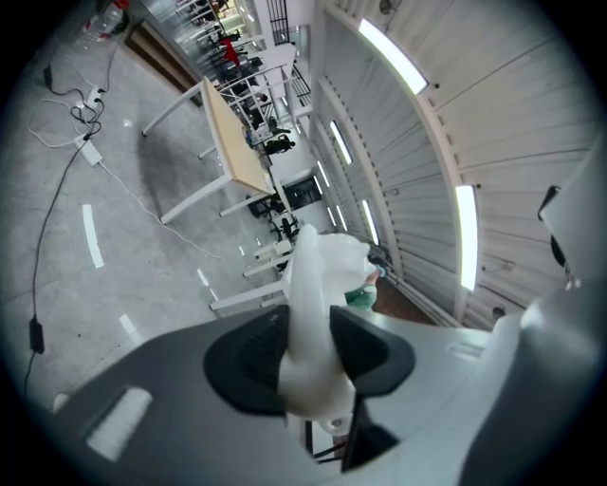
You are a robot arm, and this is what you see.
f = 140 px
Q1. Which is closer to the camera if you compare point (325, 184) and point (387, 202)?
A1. point (387, 202)

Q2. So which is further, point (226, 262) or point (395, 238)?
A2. point (395, 238)

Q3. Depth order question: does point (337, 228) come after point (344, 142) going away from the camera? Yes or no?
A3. yes

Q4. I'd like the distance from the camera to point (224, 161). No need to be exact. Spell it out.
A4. sixty-five centimetres

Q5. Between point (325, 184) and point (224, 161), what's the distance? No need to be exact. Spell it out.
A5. three hundred ninety-six centimetres

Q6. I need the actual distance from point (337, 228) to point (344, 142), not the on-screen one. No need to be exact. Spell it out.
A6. two hundred fifty-four centimetres

